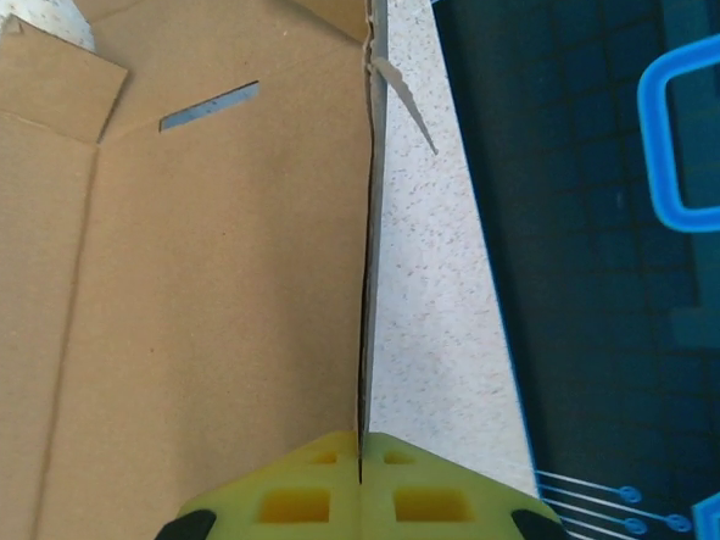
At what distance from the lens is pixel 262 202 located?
0.515 ft

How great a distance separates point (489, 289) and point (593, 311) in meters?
0.095

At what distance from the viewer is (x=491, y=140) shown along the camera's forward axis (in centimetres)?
45.0

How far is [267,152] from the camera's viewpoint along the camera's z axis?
0.160 meters

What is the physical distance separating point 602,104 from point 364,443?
1.270 ft

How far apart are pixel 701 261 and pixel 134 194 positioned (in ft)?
1.295

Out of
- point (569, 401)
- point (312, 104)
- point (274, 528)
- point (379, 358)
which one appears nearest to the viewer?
point (274, 528)

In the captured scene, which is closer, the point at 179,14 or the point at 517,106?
the point at 179,14

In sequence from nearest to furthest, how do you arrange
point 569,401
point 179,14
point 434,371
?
point 179,14, point 434,371, point 569,401

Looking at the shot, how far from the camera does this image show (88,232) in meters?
0.207

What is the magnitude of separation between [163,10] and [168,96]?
3.8 cm

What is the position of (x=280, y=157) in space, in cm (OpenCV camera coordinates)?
(-2.6, -3.7, 15.6)

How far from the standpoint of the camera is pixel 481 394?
1.469 feet

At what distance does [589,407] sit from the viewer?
18.37 inches

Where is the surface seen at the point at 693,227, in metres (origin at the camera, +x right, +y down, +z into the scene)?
(0.253, -0.032, 0.362)

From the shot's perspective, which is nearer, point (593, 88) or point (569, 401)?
point (593, 88)

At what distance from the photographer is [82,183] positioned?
0.696 ft

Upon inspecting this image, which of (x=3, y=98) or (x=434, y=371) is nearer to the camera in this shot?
(x=3, y=98)

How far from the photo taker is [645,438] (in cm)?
43.7

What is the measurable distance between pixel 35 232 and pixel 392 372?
0.252 meters

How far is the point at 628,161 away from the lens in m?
0.379

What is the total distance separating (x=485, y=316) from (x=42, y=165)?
1.226 feet

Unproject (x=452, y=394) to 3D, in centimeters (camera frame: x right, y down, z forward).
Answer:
(8.1, 10.9, 41.7)
